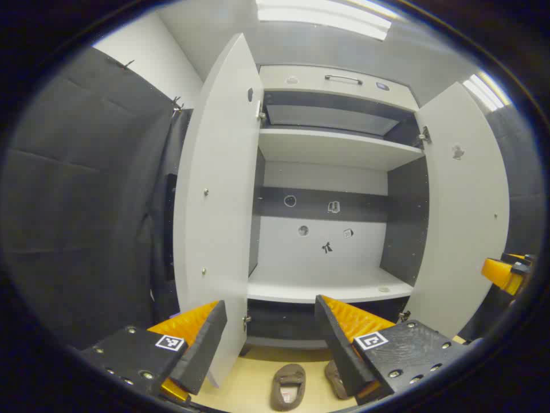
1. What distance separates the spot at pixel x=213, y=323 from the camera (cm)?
about 10.4 centimetres
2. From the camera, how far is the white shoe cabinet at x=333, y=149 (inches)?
about 20.9 inches
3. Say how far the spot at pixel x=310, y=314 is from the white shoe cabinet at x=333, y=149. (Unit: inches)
about 26.8 inches
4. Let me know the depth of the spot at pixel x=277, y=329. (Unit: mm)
about 489 millimetres
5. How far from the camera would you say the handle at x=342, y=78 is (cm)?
about 44.7 centimetres
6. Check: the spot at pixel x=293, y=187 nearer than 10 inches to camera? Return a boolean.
false
